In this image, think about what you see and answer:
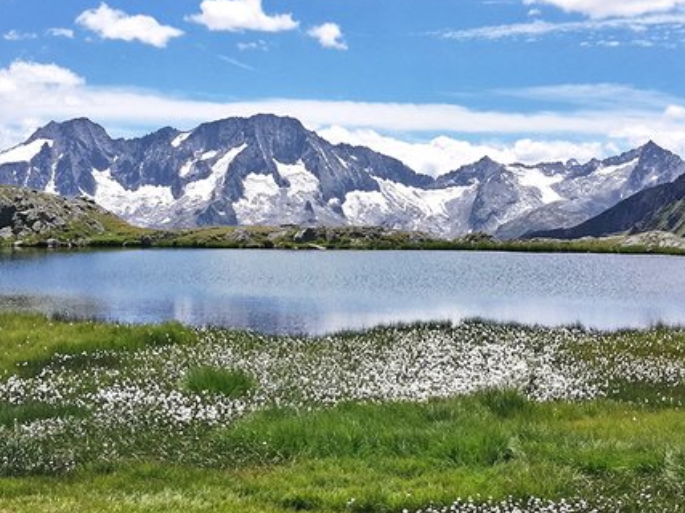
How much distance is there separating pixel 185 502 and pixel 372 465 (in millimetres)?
4881

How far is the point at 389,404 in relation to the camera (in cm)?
2482

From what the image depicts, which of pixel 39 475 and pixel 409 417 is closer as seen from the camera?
pixel 39 475

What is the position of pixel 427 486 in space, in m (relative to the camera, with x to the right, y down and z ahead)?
(1.58, 4.33, 16.92)

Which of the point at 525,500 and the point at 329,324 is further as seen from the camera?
the point at 329,324

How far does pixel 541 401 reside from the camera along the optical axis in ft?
91.9

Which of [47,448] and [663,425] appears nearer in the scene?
[47,448]

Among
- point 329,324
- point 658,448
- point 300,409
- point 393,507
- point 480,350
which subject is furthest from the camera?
point 329,324

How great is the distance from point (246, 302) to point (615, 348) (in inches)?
1569

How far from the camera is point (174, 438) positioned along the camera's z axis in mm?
21444

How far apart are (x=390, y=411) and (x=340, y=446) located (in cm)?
358

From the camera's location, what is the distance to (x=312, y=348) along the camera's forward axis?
4224 cm

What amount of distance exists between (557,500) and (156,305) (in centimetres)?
6058

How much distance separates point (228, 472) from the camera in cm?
1884

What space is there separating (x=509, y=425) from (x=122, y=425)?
32.1ft

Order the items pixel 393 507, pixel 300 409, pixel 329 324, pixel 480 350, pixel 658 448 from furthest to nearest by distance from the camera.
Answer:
pixel 329 324 > pixel 480 350 > pixel 300 409 > pixel 658 448 > pixel 393 507

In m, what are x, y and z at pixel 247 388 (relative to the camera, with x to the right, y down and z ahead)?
(-2.95, 4.12, 27.40)

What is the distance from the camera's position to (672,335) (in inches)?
1946

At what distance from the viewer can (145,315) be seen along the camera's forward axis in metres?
64.9

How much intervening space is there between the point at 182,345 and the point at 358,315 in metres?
29.4

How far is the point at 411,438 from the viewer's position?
67.2ft

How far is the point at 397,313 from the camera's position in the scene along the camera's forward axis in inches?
2723

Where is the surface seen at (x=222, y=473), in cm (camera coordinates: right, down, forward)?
(-255, 459, 1859)
